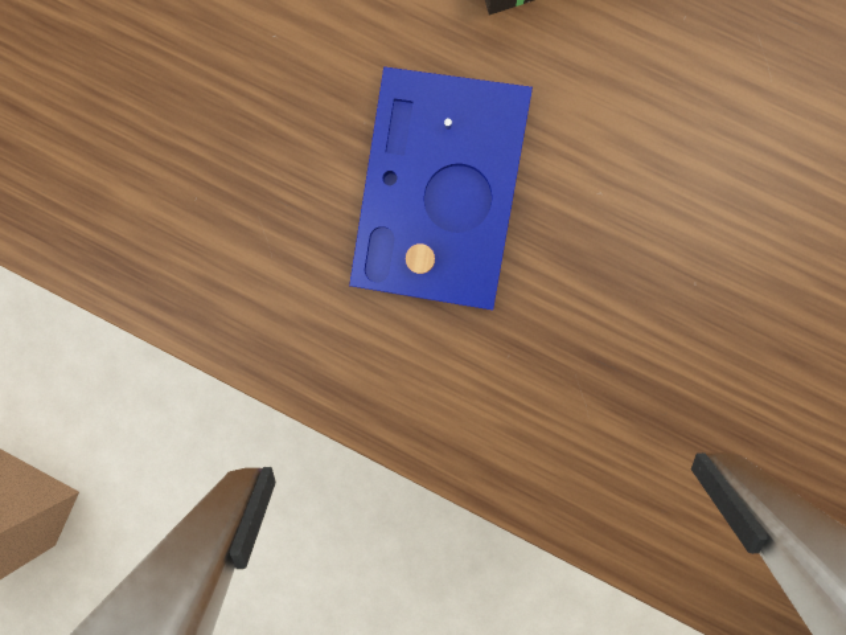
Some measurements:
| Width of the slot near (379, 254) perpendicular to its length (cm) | 1.8 |
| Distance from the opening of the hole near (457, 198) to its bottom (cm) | 0.6 |
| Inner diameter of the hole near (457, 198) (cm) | 4.8 |
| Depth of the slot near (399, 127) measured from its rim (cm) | 0.4 |
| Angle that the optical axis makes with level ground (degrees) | 85 |
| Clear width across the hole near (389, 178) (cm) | 1.1 |
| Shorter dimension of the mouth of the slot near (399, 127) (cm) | 1.4 |
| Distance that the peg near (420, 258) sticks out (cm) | 0.8 |
